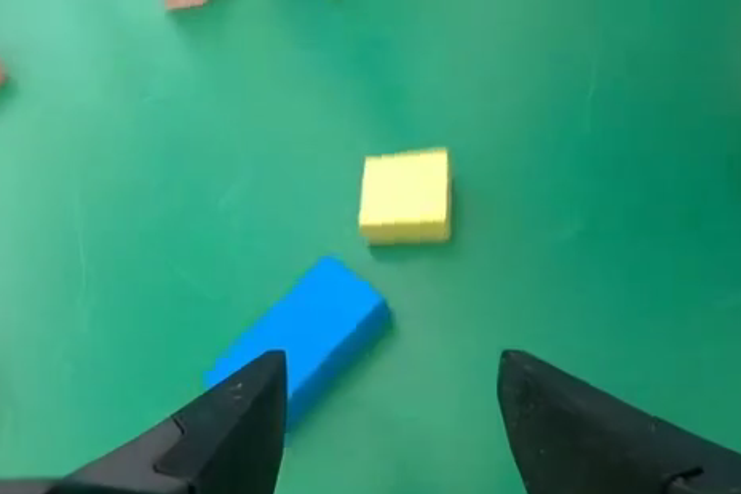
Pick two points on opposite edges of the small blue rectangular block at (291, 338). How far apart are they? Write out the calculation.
Actual size ≈ 3.2 cm
Endpoints: (265, 313), (335, 379)
Size in pixels = sqrt((335 - 265)^2 + (379 - 313)^2) = 96 px
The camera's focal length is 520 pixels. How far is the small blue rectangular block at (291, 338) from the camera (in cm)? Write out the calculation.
Distance from the camera = focal length * actual size / size in pixels = 520 * 3.2 / 96 = 17.3 cm
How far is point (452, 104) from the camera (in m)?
0.21
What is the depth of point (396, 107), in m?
0.22
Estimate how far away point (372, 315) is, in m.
0.17
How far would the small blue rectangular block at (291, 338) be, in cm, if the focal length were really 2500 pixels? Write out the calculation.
Distance from the camera = focal length * actual size / size in pixels = 2500 * 3.2 / 96 = 83.3 cm
